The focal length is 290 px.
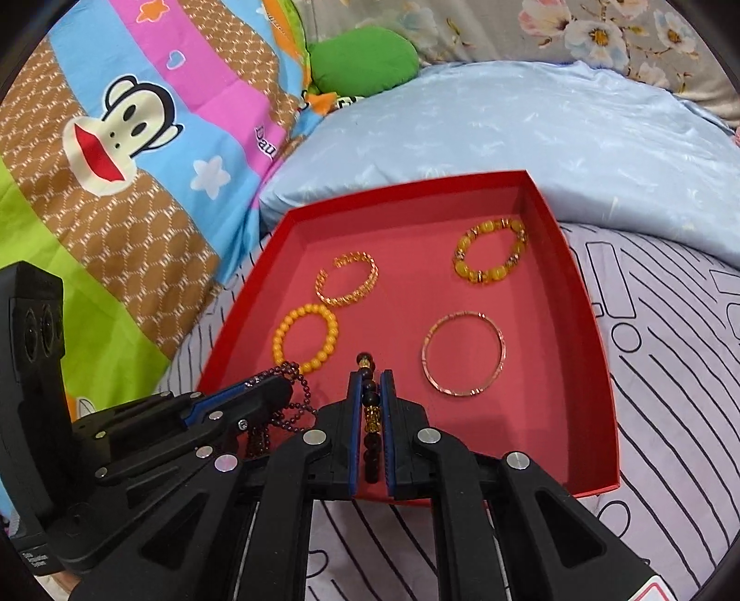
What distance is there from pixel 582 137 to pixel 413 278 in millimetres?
301

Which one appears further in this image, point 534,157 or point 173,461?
point 534,157

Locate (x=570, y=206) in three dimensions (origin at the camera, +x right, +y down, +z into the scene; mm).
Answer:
(178, -94, 198)

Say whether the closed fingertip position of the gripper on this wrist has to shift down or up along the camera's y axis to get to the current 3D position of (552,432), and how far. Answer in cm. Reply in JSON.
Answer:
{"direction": "down", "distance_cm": 3.0}

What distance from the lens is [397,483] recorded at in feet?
0.217

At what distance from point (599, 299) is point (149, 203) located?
465mm

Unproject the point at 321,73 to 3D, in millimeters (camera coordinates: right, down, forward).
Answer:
(-141, -678, 598)

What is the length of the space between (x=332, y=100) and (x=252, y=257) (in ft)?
1.810

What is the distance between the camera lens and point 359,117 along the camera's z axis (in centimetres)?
49.1

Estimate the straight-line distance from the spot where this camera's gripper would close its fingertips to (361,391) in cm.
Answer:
2.1

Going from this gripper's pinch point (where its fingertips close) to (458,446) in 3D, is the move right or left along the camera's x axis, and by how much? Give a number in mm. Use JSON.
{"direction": "right", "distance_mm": 24}

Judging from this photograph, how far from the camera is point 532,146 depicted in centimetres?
24.6

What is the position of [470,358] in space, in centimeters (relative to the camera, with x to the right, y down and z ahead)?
(6.2, 3.0, 17.2)

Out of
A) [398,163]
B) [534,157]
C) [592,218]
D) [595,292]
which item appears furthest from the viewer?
[398,163]

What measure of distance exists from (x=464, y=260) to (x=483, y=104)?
368 millimetres

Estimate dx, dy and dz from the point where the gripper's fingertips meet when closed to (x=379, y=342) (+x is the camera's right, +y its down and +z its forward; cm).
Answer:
(0.5, -1.4, 7.4)

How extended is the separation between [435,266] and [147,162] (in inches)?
15.13

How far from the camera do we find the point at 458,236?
240mm

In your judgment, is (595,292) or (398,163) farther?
(398,163)

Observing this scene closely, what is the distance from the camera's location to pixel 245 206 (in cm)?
36.7

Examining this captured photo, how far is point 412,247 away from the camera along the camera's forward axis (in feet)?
0.824

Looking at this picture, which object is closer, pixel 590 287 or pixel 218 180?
pixel 590 287

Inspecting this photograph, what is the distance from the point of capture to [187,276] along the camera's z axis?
300 millimetres

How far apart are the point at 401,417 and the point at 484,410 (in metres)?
0.085

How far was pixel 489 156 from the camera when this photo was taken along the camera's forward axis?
0.834 ft

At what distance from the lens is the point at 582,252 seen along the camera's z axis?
0.185 meters

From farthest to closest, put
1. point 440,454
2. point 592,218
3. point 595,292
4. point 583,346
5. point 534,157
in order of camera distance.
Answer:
point 534,157 → point 592,218 → point 595,292 → point 583,346 → point 440,454
